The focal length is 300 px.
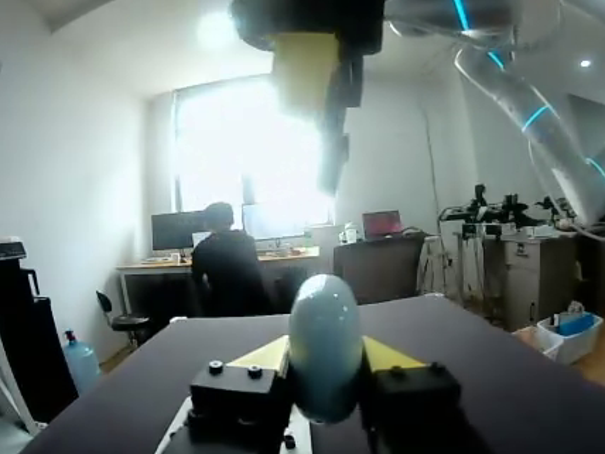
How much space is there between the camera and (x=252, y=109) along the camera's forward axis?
2.801 m

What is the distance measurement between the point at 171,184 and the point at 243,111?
1044mm

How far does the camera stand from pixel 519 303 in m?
1.423

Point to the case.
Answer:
[325,327]

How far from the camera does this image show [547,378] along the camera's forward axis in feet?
0.762

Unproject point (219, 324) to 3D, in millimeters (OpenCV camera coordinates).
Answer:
(-196, 227, 653)

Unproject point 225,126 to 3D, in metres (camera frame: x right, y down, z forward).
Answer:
(-0.787, -1.006, 2.815)

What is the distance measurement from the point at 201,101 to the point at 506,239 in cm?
302.1

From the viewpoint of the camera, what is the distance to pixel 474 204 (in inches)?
76.98

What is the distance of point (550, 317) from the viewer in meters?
1.219

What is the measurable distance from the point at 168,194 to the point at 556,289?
3.327 metres

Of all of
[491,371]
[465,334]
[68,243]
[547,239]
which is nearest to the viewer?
[491,371]

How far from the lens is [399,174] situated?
2.743 m

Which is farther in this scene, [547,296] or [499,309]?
[499,309]

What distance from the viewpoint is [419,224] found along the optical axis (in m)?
2.723

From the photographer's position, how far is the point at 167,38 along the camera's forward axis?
1.860 meters

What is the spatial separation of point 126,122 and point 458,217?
10.062ft

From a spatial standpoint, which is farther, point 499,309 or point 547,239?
point 499,309
